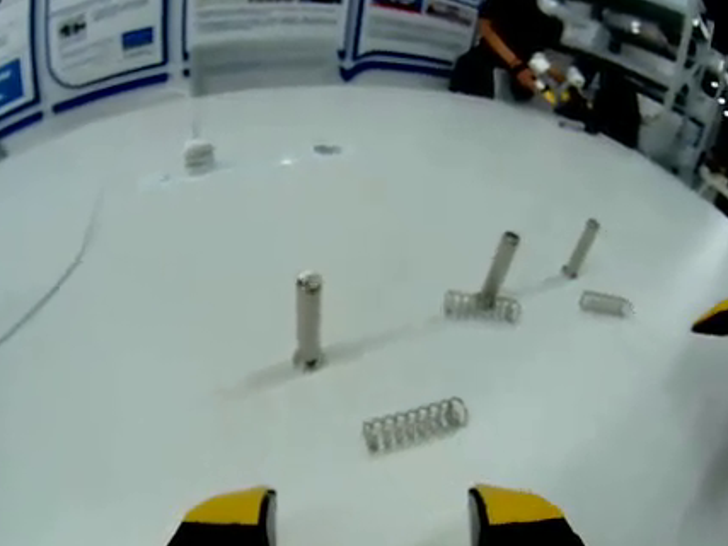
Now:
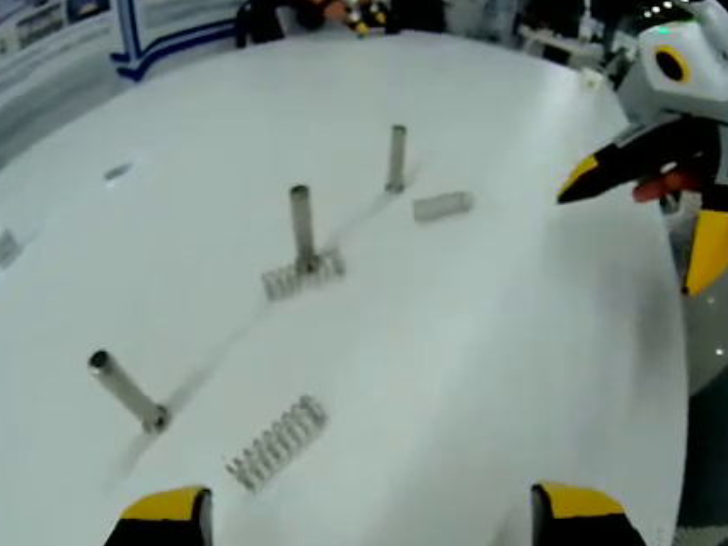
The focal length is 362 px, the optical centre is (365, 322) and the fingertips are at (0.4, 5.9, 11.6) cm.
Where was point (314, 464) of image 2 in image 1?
[437, 456]
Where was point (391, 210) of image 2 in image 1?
[563, 290]
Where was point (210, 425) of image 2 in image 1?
[360, 386]
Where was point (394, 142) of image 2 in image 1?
[585, 233]
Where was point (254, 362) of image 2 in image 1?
[419, 356]
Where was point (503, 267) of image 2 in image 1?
[636, 371]
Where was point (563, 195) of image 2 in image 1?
[698, 325]
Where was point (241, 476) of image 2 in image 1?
[370, 438]
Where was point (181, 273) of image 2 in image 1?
[374, 259]
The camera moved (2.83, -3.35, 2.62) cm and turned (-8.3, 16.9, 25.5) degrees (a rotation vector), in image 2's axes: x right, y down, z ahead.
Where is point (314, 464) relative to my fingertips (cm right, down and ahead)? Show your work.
In image 1: (437, 456)
Lens distortion: small
Corrected for the turn = (437, 456) rotated by (8.3, -16.9, -25.5) degrees = (368, 379)
Disparity in y = 379 - 464 = -85 px
Pixels from centre = 379 - 322 = 57 px
Depth = (focal length · move down - pixels from centre · move ahead) / disparity = (362 · (-3.35) - 57 · 2.62) / (-85) = (-1212.7 - 149.34) / (-85) = -1362.04 / (-85) = 16.0 cm
Right of the camera ≈ -2.4 cm
Down from the camera ≈ 6.7 cm
Offset = (right, down, depth) - fingertips = (-2.4, 6.7, 16.0) - (0.4, 5.9, 11.6) = (-2.8, 0.8, 4.4) cm
Is that point where the fingertips would close? no
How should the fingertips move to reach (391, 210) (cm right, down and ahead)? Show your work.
In image 1: (563, 290)
Lens distortion: too large to triangulate
Estimated depth ≈ 27.4 cm
Right of the camera ≈ 2.0 cm
Down from the camera ≈ -8.7 cm
Offset = (right, down, depth) - fingertips = (2.0, -8.7, 27.4) - (0.4, 5.9, 11.6) = (1.6, -14.6, 15.8) cm
Is that point where the fingertips would close? no
